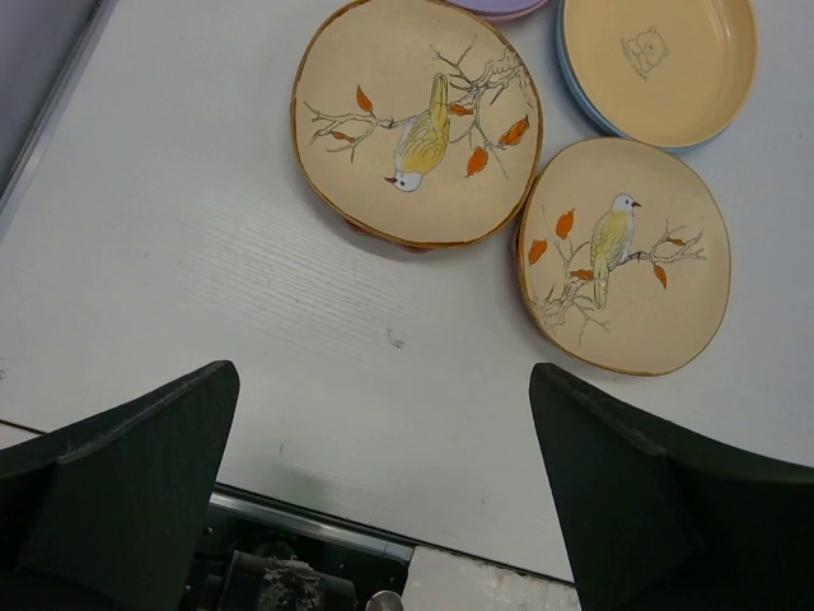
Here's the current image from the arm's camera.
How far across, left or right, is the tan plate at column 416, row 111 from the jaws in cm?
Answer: Right: 1.5 cm.
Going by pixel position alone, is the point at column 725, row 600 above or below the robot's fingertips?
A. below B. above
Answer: A
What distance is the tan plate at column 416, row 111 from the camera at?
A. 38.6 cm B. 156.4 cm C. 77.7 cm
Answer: A
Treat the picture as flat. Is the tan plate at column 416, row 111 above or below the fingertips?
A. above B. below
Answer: A
